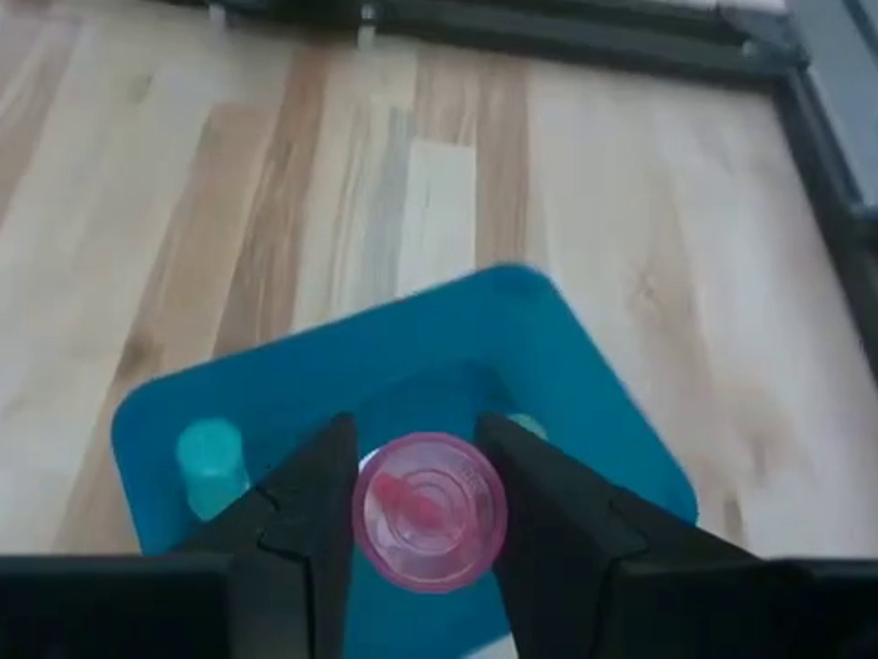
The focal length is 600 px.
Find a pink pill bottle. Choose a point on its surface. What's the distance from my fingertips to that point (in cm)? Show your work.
Where the fingertips would meet: at (418, 433), depth ≈ 10.9 cm
Pink pill bottle: at (427, 509), depth ≈ 8.2 cm
Ahead = object depth - fingertip depth = 8.2 - 10.9 = -2.7 cm
Right of the fingertips ≈ -0.1 cm
Down from the fingertips ≈ 0.6 cm
Distance = √(ahead² + right² + down²) = √((-2.7)² + (-0.1)² + 0.6²) = 2.8 cm
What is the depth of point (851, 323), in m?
0.338
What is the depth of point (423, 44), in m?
0.437
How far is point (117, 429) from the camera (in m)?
0.202
